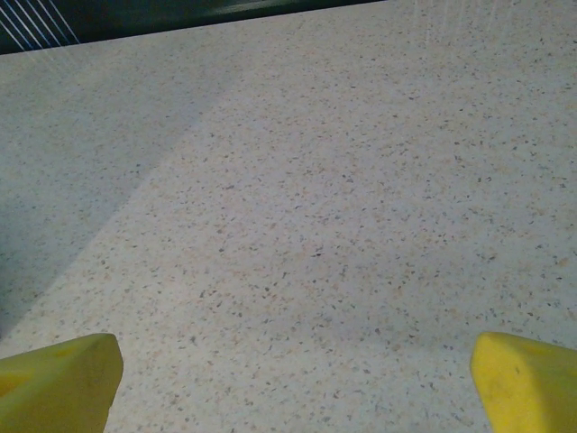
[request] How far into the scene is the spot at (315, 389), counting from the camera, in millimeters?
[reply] 203 millimeters
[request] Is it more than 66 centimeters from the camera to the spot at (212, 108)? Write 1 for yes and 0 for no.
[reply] 0
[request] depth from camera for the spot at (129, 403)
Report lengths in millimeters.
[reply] 220 millimeters
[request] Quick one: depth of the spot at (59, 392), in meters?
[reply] 0.072 meters
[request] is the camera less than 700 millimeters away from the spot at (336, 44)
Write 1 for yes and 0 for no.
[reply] 1
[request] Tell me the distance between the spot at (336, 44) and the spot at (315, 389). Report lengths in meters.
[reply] 0.350 meters
